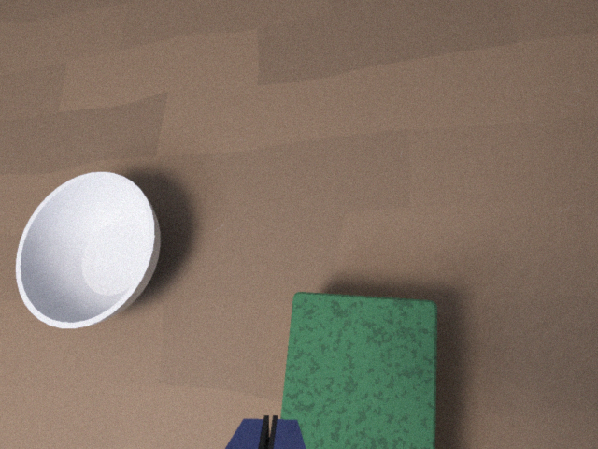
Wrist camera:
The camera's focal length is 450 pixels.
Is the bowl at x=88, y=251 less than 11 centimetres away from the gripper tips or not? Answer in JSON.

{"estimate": false}

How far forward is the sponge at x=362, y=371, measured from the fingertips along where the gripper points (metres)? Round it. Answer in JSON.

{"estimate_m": 0.08}

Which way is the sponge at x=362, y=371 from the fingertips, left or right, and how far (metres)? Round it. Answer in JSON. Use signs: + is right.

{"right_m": 0.03}

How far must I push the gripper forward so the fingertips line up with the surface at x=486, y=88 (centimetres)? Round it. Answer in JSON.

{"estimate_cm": 16}

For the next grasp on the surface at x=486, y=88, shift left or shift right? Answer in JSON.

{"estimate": "right"}

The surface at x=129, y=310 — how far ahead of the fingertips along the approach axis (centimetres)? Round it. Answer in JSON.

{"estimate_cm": 15}

